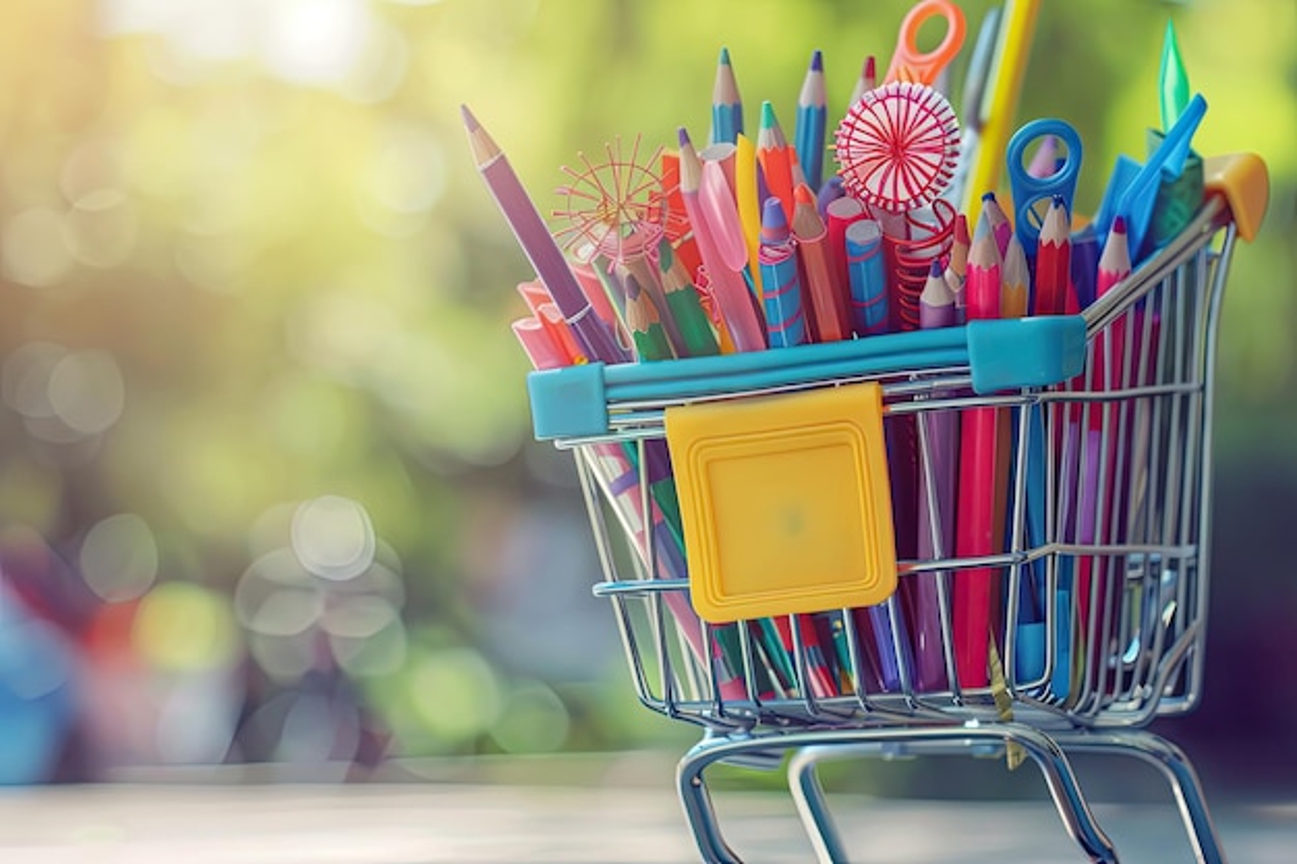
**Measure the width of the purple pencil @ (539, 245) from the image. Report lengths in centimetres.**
It measures about 0.9 centimetres.

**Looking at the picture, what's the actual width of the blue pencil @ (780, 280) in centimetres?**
roughly 1.1 centimetres

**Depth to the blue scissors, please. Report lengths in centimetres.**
That's 68.3 centimetres.

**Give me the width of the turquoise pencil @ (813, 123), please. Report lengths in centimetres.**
Around 0.8 centimetres across.

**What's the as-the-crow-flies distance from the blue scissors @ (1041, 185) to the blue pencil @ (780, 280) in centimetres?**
Approximately 9.8 centimetres.

